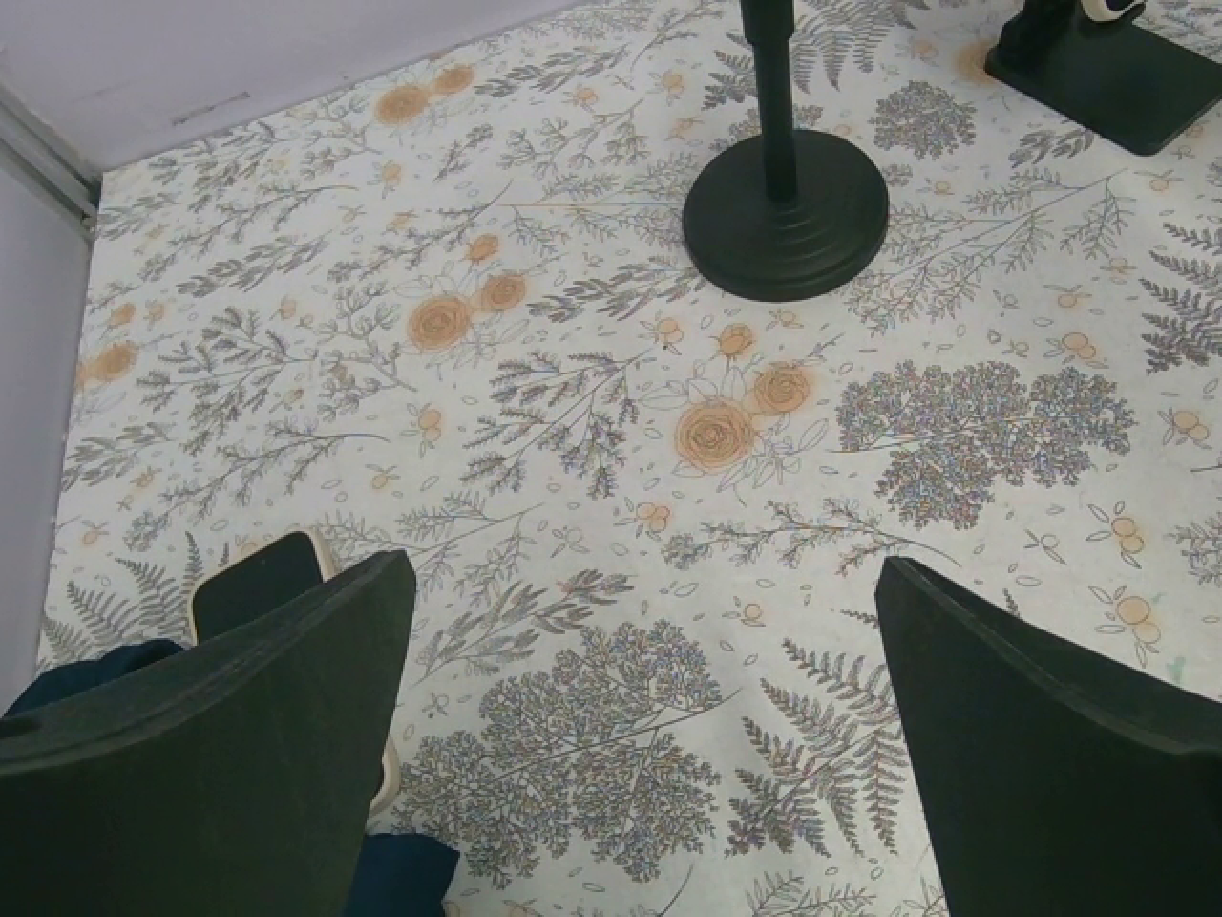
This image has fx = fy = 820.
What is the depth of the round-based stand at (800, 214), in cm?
43.8
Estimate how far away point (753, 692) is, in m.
0.350
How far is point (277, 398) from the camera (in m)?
0.476
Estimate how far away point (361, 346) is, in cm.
48.1
